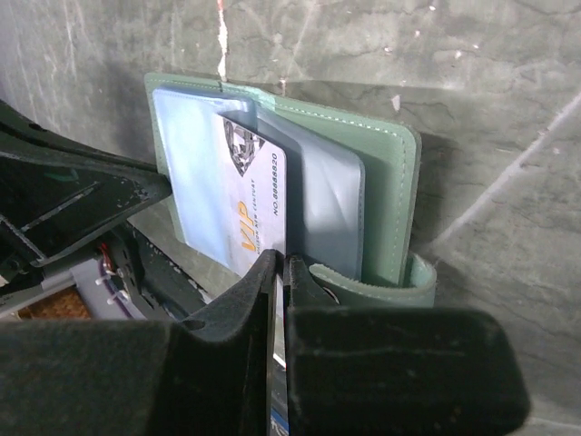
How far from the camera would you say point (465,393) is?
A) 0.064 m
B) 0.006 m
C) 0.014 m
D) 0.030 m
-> D)
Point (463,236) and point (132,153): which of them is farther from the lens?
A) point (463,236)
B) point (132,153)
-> B)
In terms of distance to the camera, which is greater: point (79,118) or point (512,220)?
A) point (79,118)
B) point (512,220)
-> A)
